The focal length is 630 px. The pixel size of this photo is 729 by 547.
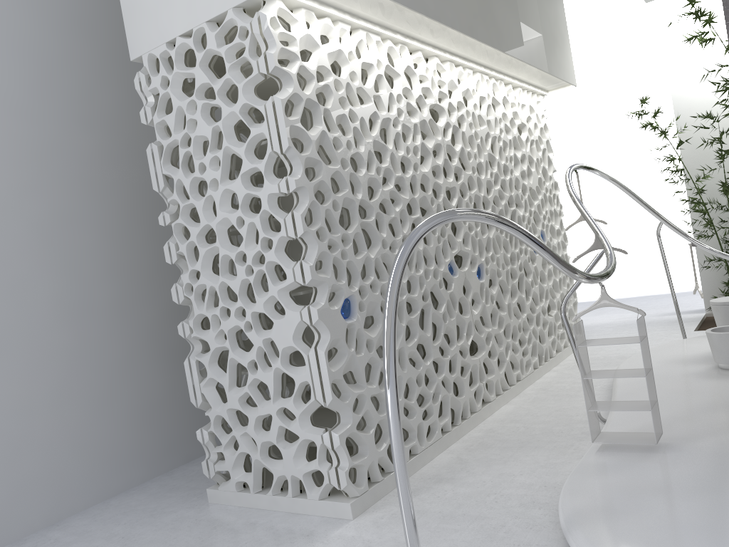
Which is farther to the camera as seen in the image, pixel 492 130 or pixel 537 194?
pixel 537 194

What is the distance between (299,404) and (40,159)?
2.80m

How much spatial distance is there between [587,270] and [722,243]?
5.00 metres

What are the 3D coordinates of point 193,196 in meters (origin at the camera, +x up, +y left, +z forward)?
(0.50, 1.13, 4.16)

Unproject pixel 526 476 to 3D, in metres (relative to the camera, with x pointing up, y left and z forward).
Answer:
(-1.26, -1.00, 3.92)

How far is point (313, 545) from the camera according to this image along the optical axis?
3.45 m

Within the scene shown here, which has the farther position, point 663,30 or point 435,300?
point 663,30

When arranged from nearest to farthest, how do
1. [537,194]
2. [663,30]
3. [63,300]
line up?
[63,300] → [537,194] → [663,30]

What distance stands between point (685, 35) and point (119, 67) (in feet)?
23.3

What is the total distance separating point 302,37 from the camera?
3.91 m

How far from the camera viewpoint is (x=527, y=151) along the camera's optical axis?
7012 millimetres

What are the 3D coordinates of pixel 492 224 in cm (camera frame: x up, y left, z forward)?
(23, -59, 292)

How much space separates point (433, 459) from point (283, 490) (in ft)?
3.61

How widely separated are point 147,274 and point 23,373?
1299 mm

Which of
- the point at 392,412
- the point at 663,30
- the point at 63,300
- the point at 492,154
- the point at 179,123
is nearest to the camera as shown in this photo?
the point at 392,412

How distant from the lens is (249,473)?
13.8ft

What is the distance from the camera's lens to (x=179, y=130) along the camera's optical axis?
13.8 feet

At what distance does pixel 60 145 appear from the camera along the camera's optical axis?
16.2 feet

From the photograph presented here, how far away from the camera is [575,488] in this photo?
3250 millimetres

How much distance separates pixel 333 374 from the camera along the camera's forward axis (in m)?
3.72

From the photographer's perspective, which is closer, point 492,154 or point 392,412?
point 392,412

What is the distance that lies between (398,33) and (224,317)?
2.52 m

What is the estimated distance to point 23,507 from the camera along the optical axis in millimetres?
4374
